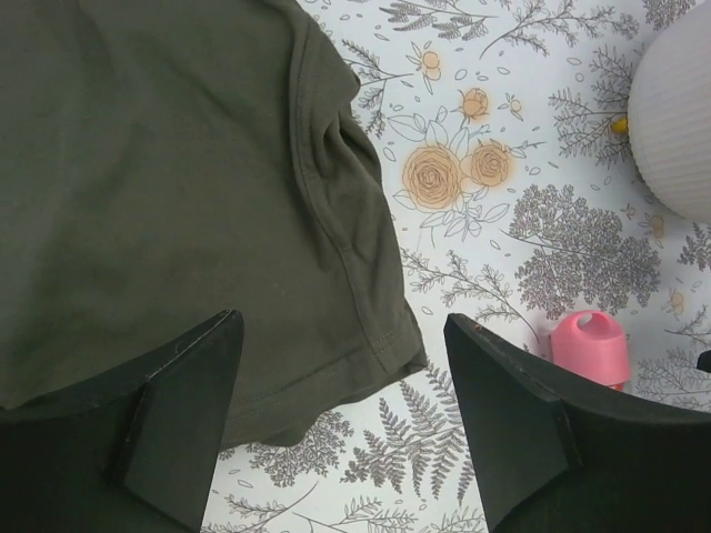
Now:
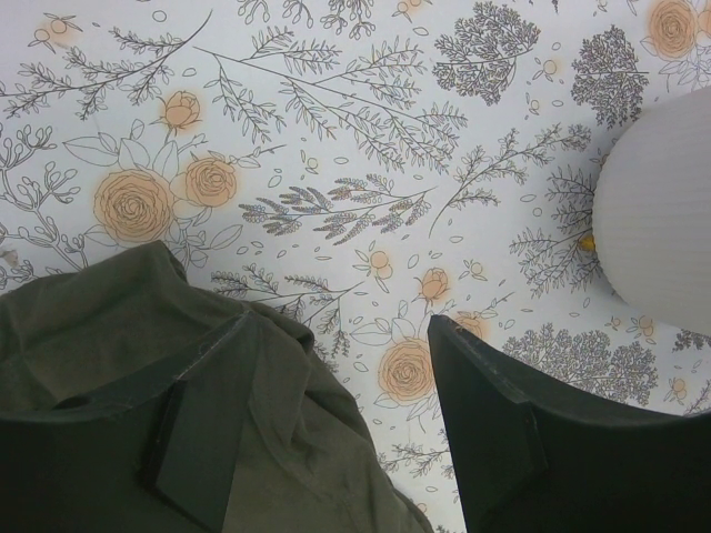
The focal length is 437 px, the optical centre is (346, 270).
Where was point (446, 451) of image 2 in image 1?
[450, 275]
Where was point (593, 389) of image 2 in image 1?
[599, 269]
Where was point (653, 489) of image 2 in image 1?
on the gripper
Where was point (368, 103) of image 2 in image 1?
out of view
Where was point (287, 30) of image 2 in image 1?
out of view
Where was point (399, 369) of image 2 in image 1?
[424, 172]
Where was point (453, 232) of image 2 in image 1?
[502, 64]
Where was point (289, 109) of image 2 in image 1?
out of view
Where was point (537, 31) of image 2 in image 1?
out of view
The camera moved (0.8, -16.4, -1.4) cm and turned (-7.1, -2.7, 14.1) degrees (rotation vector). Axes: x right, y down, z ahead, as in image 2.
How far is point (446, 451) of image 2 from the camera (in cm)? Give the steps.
In image 1: (450, 275)
Lens distortion: small
Without the rotation = (450, 275) rotated by (7.1, 2.7, -14.1) degrees = (464, 192)
Disparity in y = 192 - 451 = -259 px
Pixels from centre = 192 - 270 = -78 px
Depth = (focal length * move down - pixels from centre * move ahead) / disparity = (437 * (-16.4) - (-78) * (-1.4)) / (-259) = (-7166.8 - 109.2) / (-259) = -7276 / (-259) = 28.1 cm
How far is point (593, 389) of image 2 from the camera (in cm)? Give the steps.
In image 1: (599, 269)
Lens distortion: small
Without the rotation = (599, 269) rotated by (7.1, 2.7, -14.1) degrees = (617, 147)
Disparity in y = 147 - 389 = -242 px
Pixels from centre = 147 - 270 = -123 px
Depth = (focal length * move down - pixels from centre * move ahead) / disparity = (437 * (-16.4) - (-123) * (-1.4)) / (-242) = (-7166.8 - 172.2) / (-242) = -7339 / (-242) = 30.3 cm
